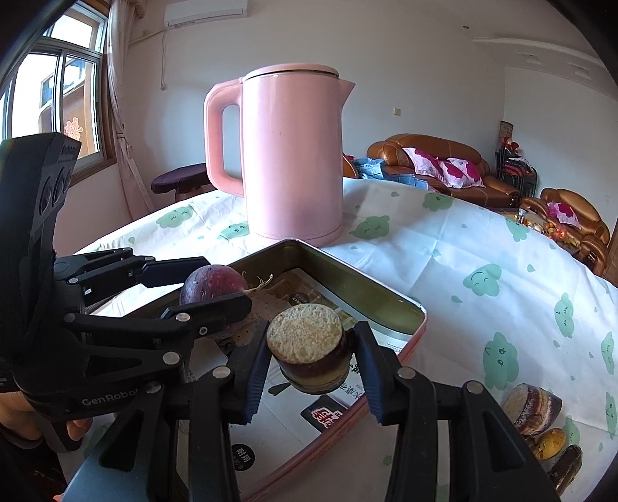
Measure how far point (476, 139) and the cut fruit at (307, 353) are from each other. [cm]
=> Straight line: 416.5 cm.
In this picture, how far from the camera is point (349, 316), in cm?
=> Around 20.5 cm.
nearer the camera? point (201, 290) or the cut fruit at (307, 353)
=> It's the cut fruit at (307, 353).
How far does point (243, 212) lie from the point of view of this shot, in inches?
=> About 15.4 in from the camera.
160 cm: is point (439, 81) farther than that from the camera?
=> Yep
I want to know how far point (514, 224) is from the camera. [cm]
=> Maybe 24.6 cm.
